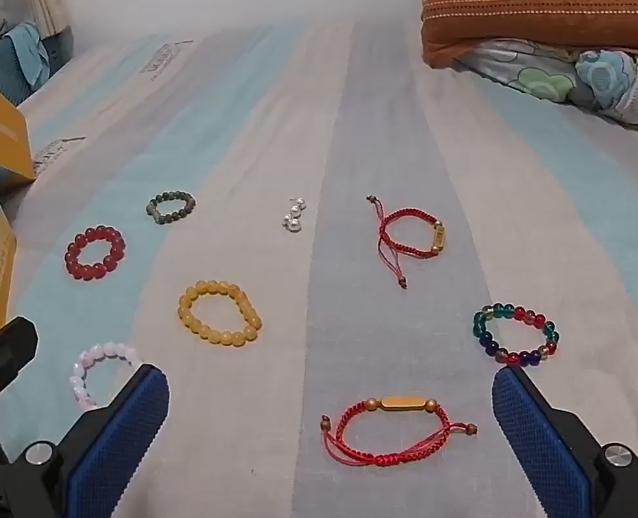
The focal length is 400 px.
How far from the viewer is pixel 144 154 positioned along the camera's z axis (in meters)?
0.549

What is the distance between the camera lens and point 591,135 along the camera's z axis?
551 millimetres

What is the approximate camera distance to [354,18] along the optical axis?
1.102 metres

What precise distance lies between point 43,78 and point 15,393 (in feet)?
4.308

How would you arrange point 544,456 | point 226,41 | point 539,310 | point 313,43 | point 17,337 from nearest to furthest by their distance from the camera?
point 544,456, point 17,337, point 539,310, point 313,43, point 226,41

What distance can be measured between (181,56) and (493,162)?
0.903 metres

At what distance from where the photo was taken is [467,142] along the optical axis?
51.8 centimetres

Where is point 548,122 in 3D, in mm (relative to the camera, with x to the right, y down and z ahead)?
(402, -242, 593)

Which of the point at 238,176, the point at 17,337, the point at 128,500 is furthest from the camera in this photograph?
the point at 238,176

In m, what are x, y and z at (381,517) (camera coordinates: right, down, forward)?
(0.034, 0.147, 0.191)

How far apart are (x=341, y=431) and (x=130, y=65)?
1152 mm

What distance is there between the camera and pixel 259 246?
14.42 inches

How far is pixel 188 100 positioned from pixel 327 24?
22.63 inches

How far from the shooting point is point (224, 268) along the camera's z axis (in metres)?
0.346

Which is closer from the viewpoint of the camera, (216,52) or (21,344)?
(21,344)

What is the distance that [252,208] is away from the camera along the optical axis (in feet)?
1.349

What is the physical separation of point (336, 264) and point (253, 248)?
0.259 feet

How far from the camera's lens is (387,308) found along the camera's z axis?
30.4 centimetres

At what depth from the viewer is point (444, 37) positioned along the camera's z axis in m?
0.762

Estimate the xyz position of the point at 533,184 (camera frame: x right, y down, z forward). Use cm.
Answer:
(25.7, -9.0, 42.7)

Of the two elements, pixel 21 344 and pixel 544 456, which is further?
pixel 21 344

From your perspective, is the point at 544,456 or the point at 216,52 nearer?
the point at 544,456

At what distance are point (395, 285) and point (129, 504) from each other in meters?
0.258
